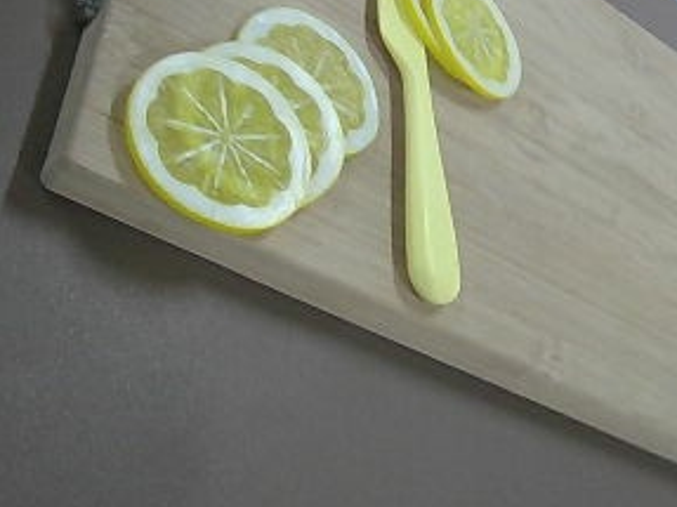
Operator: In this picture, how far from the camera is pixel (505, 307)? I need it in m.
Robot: 0.391
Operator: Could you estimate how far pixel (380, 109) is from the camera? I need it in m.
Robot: 0.394
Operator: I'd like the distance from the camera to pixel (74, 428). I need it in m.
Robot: 0.293
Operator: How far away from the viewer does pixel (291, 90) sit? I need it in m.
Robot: 0.357
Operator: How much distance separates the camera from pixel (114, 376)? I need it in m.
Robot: 0.306
